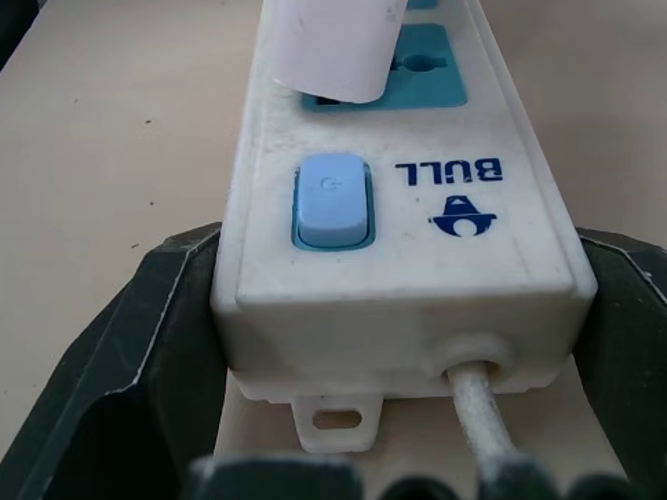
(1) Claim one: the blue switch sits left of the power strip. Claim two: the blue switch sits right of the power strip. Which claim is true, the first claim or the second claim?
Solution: The first claim
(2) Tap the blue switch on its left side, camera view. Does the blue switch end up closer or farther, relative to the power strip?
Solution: Closer
